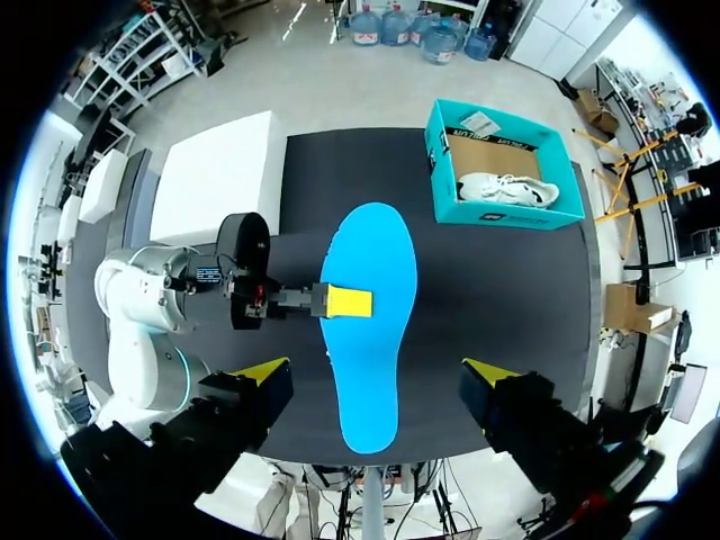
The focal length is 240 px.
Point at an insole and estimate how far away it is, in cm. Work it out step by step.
Pixel: (370, 326)
Endpoints: (321, 327), (405, 329)
Span in the image = √((405 − 321)² + (329 − 327)²) = 84 px
True span ≈ 7.4 cm
Depth = focal length × true span / span in the image = 240 × 7.4 / 84 = 21.1 cm
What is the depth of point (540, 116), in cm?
145.0
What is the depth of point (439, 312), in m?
0.56
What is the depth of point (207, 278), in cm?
16.6
